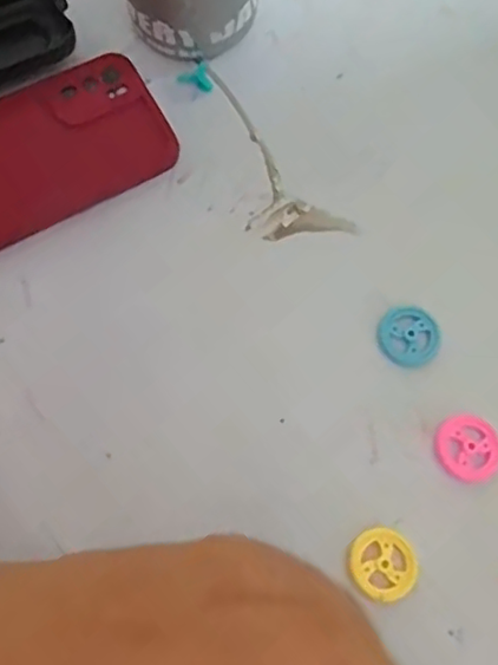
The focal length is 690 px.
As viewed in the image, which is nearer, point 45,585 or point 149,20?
point 45,585

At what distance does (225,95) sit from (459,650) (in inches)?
11.73

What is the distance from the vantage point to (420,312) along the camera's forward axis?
1.134ft

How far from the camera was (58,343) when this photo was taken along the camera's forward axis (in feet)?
1.147

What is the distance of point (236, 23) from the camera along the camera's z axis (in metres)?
0.366

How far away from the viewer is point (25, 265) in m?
0.356

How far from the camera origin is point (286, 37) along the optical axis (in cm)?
42.3

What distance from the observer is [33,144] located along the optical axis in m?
0.363

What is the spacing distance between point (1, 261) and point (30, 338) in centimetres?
4.4

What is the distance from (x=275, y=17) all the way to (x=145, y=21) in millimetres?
89

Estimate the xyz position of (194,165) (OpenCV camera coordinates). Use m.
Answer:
(-0.030, -0.091, 0.369)

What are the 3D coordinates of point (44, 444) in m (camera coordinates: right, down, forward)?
(-0.098, 0.053, 0.333)

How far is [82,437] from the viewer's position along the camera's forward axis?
0.336 m

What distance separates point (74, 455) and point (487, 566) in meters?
0.196

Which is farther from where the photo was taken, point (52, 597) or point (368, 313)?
point (368, 313)

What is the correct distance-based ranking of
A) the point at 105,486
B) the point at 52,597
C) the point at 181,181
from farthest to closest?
the point at 181,181
the point at 105,486
the point at 52,597

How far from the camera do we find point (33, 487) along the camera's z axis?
326mm

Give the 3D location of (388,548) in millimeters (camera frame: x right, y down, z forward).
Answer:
(62, 95, 318)

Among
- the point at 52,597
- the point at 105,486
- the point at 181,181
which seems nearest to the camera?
the point at 52,597

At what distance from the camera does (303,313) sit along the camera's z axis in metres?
0.356

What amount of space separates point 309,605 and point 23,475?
16.7 cm

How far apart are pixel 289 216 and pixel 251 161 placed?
38mm

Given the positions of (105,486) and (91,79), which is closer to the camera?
(105,486)
